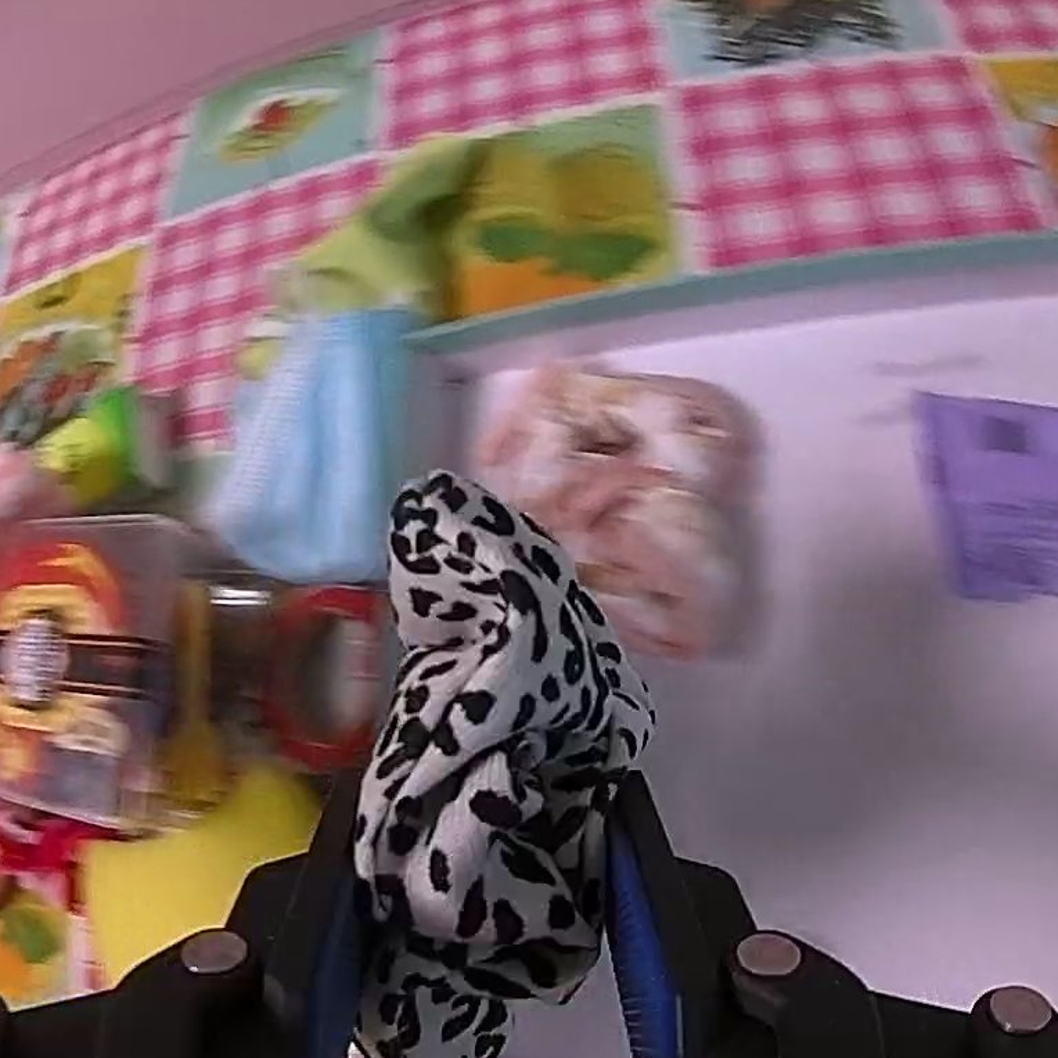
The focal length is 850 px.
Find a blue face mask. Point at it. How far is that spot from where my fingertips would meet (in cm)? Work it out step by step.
Where the fingertips would meet: at (486, 804), depth ≈ 12.9 cm
Blue face mask: at (298, 501), depth ≈ 27.1 cm
Ahead = object depth − fingertip depth = 27.1 − 12.9 = 14.2 cm
Right of the fingertips ≈ -6.0 cm
Down from the fingertips ≈ -5.8 cm
Distance = √(ahead² + right² + down²) = √(14.2² + (-6.0)² + (-5.8)²) = 16.5 cm
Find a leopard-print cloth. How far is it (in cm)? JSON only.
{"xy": [521, 715], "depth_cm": 9.6}
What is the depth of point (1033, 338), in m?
0.212
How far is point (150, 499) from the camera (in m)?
0.322
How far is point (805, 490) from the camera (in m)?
0.231
